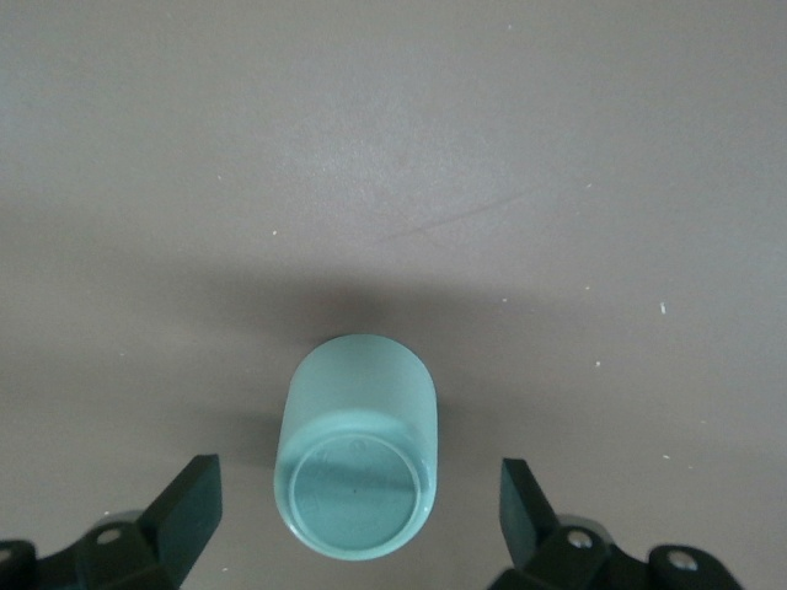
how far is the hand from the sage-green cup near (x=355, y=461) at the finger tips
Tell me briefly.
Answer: From the end effector fingertips to the sage-green cup near (x=355, y=461) it is 6 millimetres.
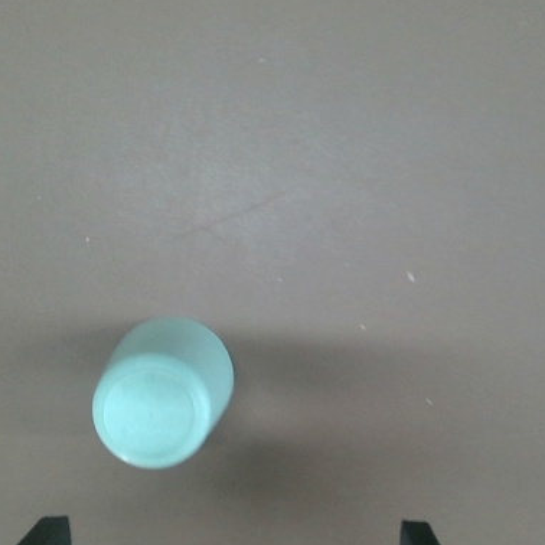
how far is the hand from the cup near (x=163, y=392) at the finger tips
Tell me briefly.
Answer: From the end effector fingertips to the cup near (x=163, y=392) it is 113 millimetres.
